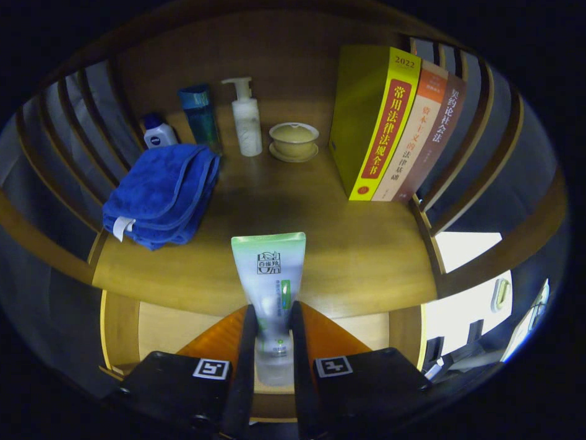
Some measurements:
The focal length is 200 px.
What is the direct line distance between the white pump bottle at (246,118) and the green-and-white tube at (268,276)?
Answer:
about 290 millimetres
I'd like the distance from the camera to the green-and-white tube at (268,276).
Answer:
about 115 millimetres
Compare the depth of the white pump bottle at (246,118) and the folded blue towel at (160,195); which is closer to the camera?
Answer:
the folded blue towel
Quick check: how far is the saucer at (294,157) from the tall blue bottle at (199,116)?
Answer:
about 182 millimetres
